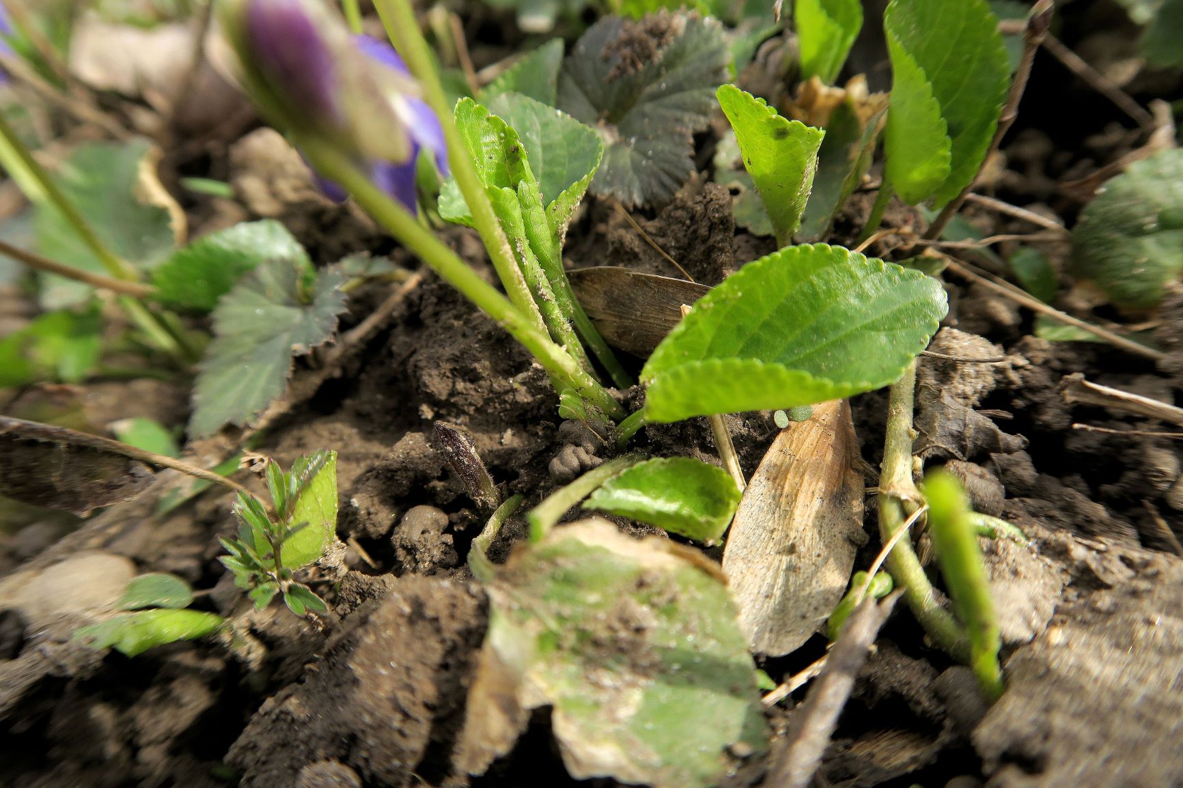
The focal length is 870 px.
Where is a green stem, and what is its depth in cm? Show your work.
Pixel: (458, 272)
Edge pixels: (302, 137), (621, 416)
Apparent size = sqrt((621 - 302)^2 + (416 - 137)^2) = 424 px
Real size: about 3.9 cm
Distance from the camera = focal length * real size / apparent size = 870 * 3.9 / 424 = 8.0 cm
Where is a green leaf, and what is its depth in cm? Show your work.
Pixel: (617, 659)
Edge pixels: (492, 593), (764, 737)
Apparent size = sqrt((764 - 492)^2 + (737 - 593)^2) = 308 px
Real size: about 2.8 cm
Distance from the camera = focal length * real size / apparent size = 870 * 2.8 / 308 = 7.9 cm
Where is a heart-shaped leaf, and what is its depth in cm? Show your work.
Pixel: (793, 334)
Edge pixels: (641, 379), (942, 289)
Apparent size = sqrt((942 - 641)^2 + (379 - 289)^2) = 314 px
Real size: about 3.2 cm
Distance from the camera = focal length * real size / apparent size = 870 * 3.2 / 314 = 8.9 cm
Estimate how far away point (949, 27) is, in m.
0.103
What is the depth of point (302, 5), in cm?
6.8
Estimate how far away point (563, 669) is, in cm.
7.9
